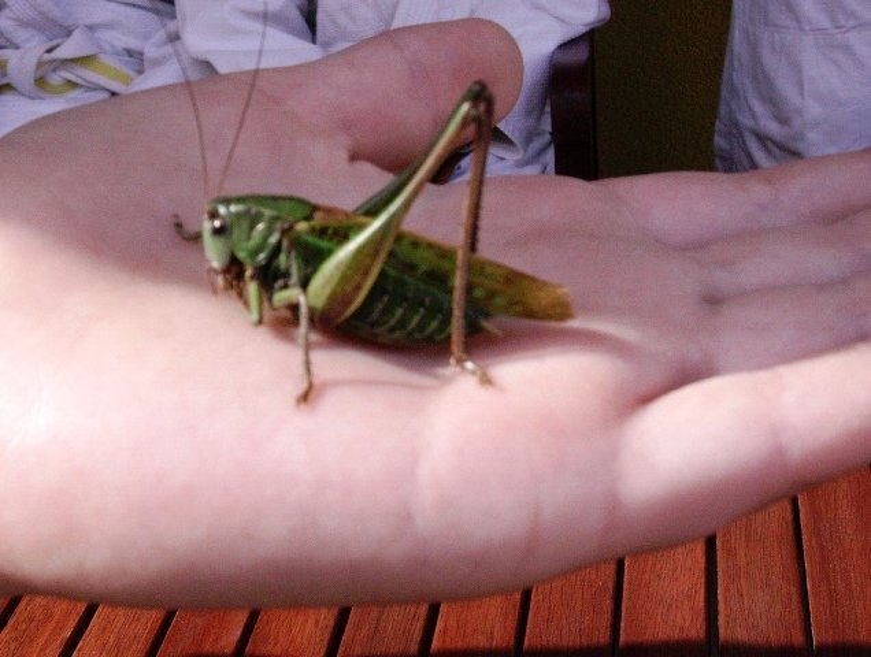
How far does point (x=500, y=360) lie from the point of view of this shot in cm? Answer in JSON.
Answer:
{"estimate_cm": 16.4}
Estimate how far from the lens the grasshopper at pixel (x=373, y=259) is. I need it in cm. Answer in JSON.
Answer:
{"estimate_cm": 16.2}
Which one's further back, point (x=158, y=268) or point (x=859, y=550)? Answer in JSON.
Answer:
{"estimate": "point (x=859, y=550)"}
